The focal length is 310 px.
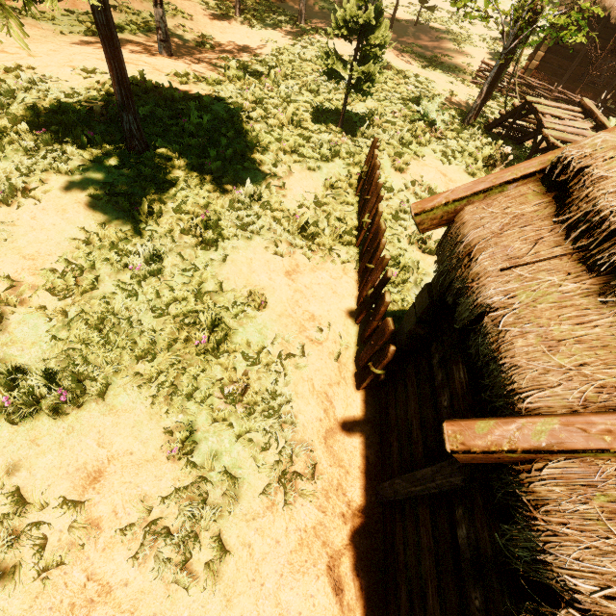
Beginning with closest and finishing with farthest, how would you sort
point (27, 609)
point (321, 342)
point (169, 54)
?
point (27, 609) < point (321, 342) < point (169, 54)

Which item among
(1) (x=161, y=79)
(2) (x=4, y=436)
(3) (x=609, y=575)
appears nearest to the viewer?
(3) (x=609, y=575)

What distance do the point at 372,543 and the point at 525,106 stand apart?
11808 millimetres

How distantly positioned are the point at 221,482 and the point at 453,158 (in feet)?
33.4

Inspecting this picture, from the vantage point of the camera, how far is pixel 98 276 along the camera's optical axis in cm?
481

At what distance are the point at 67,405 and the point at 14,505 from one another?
3.38 feet

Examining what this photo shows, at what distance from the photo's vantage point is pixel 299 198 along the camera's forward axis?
724 cm

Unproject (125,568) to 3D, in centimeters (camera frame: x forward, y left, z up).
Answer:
(323, 191, -273)

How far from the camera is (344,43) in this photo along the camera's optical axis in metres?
15.9

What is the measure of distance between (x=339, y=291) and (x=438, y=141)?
7075 mm

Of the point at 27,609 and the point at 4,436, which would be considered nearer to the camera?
the point at 27,609

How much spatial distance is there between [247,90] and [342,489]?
10165 mm

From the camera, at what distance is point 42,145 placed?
5812 mm

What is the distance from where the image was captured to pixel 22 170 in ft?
17.6

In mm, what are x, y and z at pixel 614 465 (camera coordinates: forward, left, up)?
(1413, -1406, -722)

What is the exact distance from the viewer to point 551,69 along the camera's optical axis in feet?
53.0

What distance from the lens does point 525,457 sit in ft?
5.25

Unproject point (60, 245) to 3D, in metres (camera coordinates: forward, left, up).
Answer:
(4.94, 3.98, 1.00)

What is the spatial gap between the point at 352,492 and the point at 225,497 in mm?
1819

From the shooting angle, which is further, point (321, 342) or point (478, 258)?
point (321, 342)

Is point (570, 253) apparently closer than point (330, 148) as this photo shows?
Yes

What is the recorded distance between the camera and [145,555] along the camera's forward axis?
3320mm

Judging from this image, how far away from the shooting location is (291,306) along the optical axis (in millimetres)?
5629
